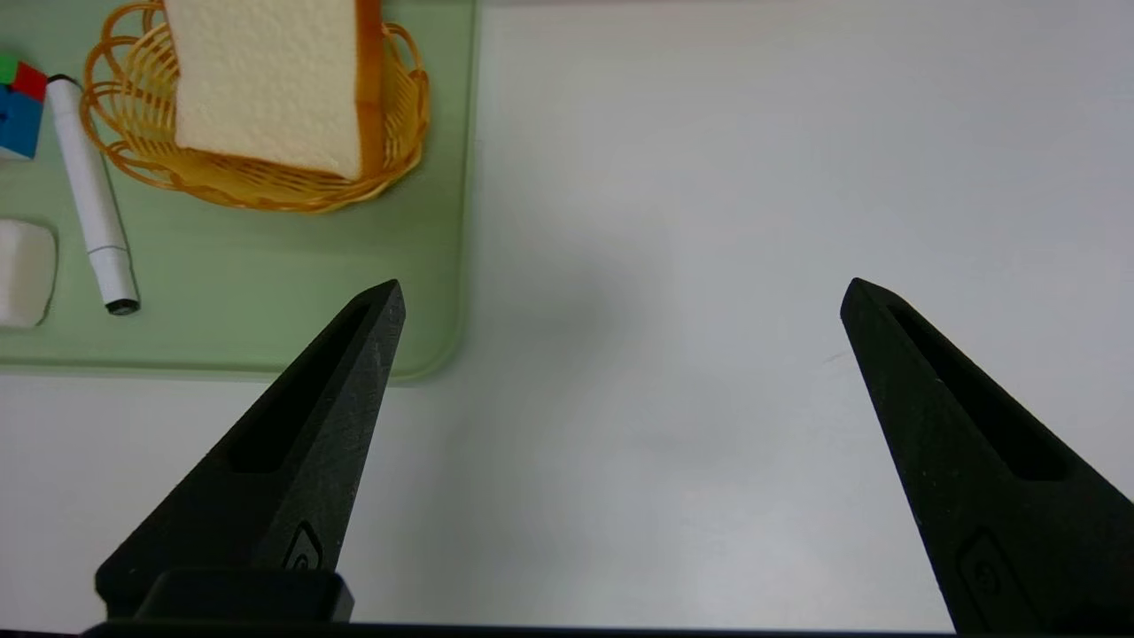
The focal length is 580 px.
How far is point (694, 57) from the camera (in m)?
0.33
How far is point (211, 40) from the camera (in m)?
0.28
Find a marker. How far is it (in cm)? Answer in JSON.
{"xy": [108, 253], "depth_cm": 32.1}
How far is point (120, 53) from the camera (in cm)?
30.2
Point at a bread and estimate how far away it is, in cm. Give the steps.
Location: (277, 56)
Edge pixels: (176, 89), (379, 89)
Span in the image = 379 − 176 = 203 px
Actual span ≈ 10.6 cm
Distance = focal length × actual span ÷ span in the image = 580 × 10.6 ÷ 203 = 30.3 cm
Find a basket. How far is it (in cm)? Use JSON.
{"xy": [128, 100], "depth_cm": 30.5}
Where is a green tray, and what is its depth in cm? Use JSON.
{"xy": [250, 273], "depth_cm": 32.8}
